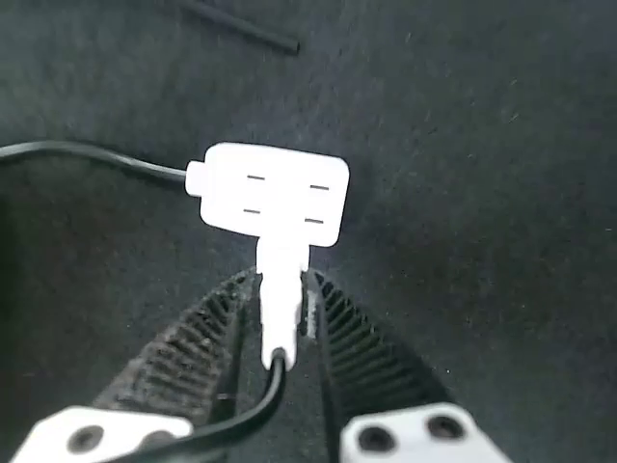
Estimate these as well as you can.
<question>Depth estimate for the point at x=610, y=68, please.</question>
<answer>0.160 meters.</answer>
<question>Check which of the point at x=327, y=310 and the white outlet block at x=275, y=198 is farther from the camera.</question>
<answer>The white outlet block at x=275, y=198.</answer>
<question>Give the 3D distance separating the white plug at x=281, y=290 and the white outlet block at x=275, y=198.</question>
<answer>0.037 meters.</answer>
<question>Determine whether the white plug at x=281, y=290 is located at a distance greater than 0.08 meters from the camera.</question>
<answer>Yes.</answer>
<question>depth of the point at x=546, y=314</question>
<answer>0.177 meters.</answer>
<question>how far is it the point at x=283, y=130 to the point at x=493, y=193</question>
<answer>0.084 meters.</answer>
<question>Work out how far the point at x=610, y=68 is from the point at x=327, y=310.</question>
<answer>0.140 meters.</answer>
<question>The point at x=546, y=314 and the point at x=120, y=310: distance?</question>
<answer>0.174 meters.</answer>
